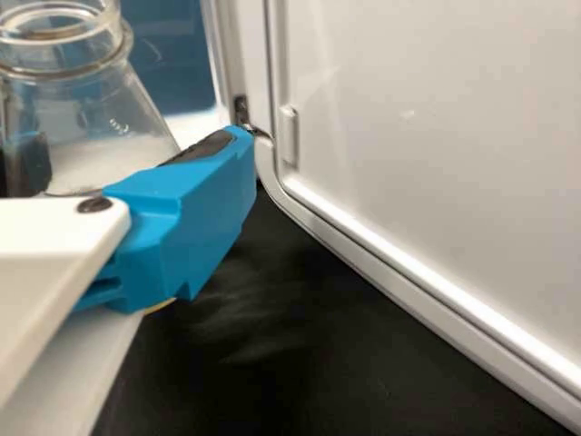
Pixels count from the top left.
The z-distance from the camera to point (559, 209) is 5.3 in.
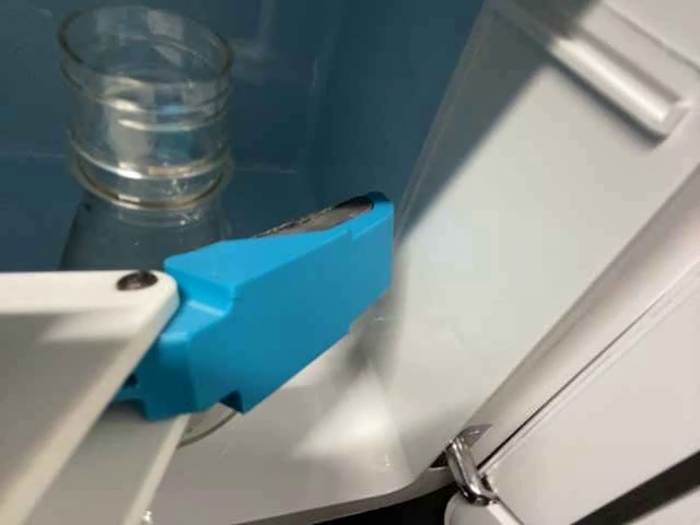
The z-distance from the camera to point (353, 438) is 8.0 in.
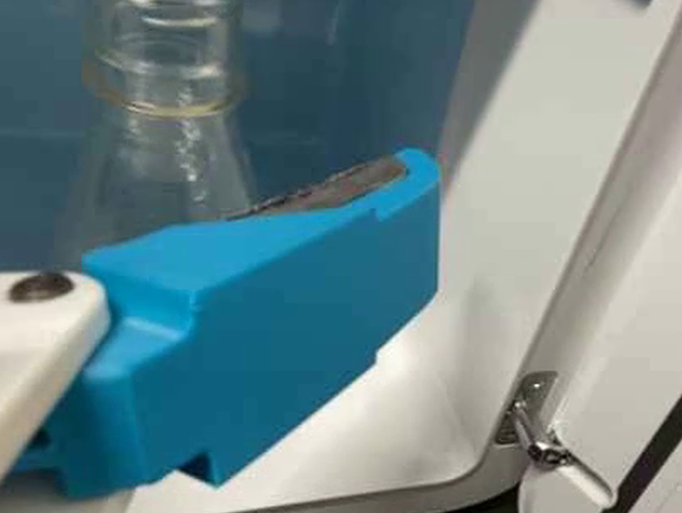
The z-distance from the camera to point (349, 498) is 9.5 in.
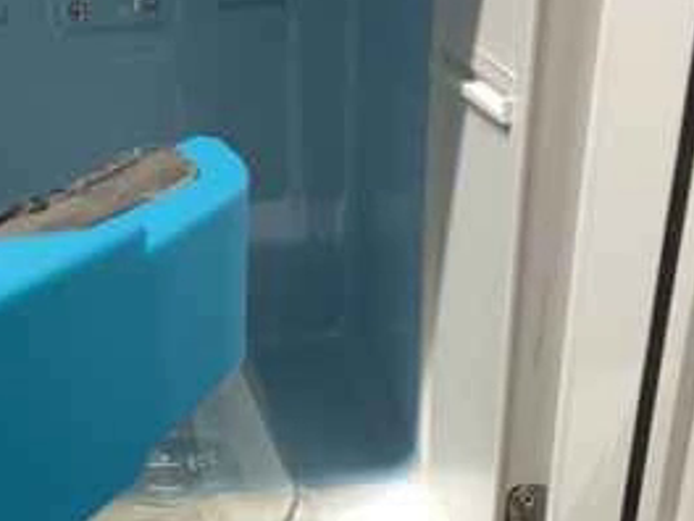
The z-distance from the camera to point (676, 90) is 11.0 in.
